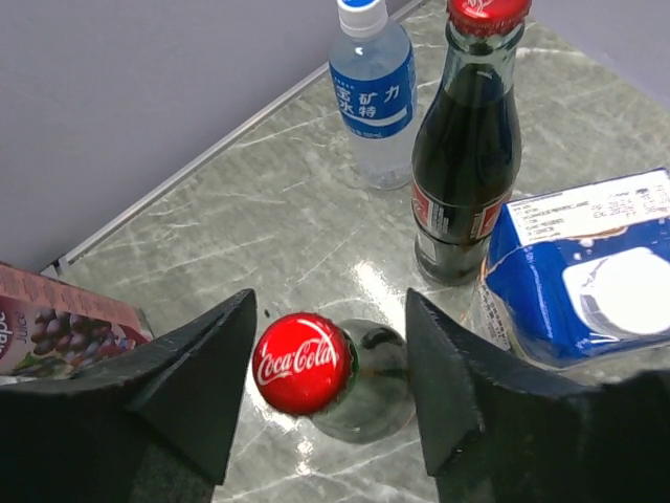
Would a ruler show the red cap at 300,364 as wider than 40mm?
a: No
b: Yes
a: No
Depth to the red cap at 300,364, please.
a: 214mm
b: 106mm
b: 106mm
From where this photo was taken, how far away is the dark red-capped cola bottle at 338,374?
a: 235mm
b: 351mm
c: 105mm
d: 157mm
c: 105mm
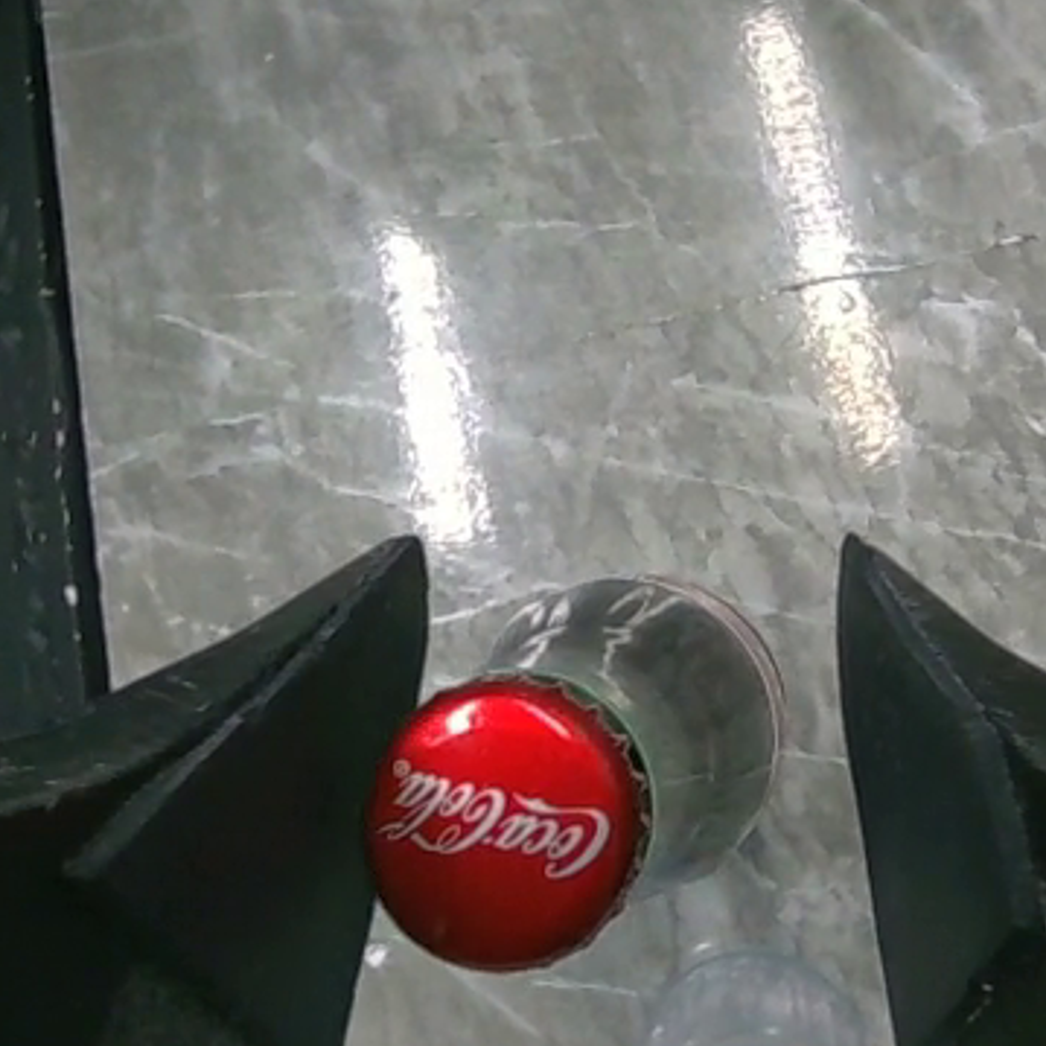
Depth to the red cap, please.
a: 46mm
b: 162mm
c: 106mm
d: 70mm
c: 106mm
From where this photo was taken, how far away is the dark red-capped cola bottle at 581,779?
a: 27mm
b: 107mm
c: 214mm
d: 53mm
b: 107mm
